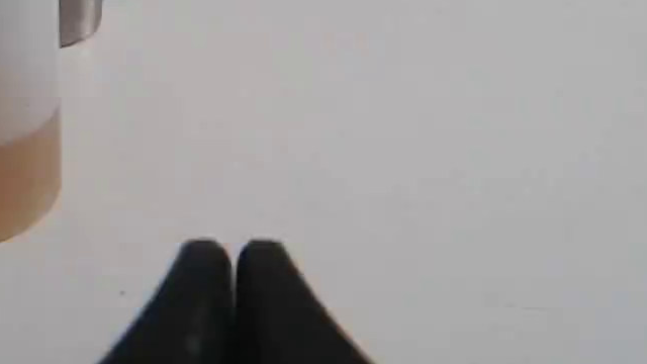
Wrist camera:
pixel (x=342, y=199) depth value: 42.1 cm
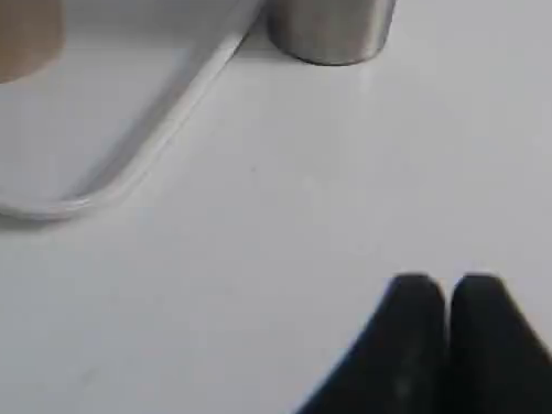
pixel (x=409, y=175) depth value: 43.4 cm
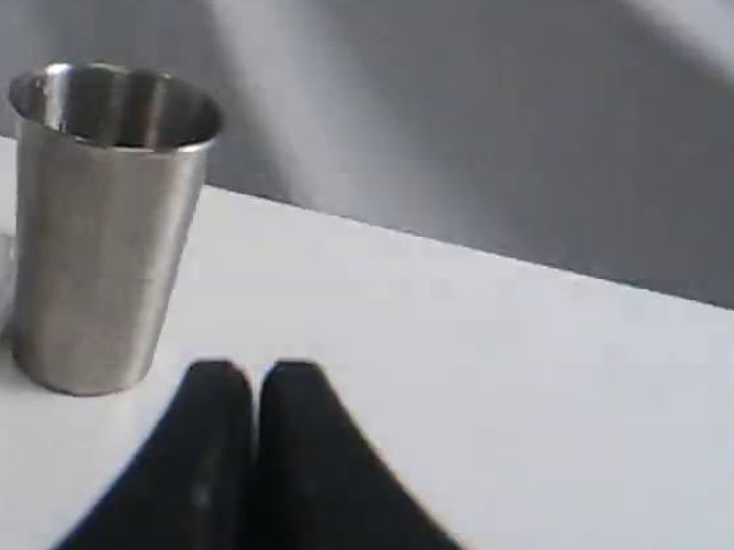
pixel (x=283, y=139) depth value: 129.2 cm
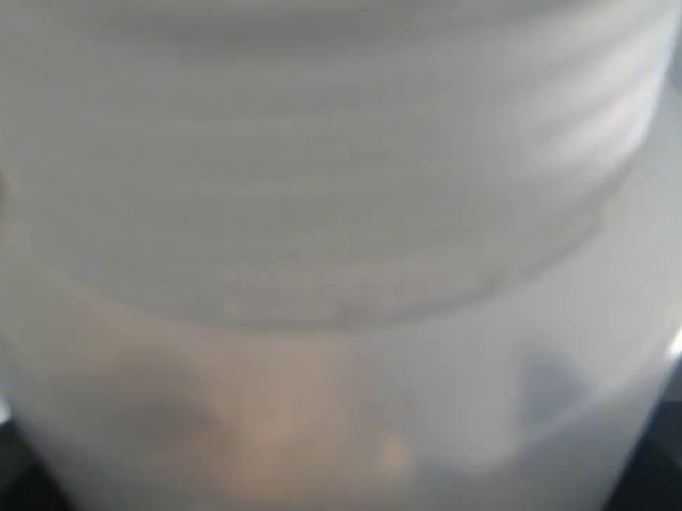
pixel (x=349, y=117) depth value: 26.2 cm
